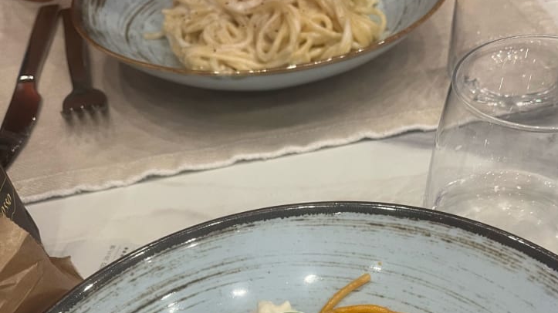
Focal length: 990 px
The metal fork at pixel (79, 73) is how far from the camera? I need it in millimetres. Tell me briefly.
The metal fork at pixel (79, 73) has a depth from the camera of 812 mm.

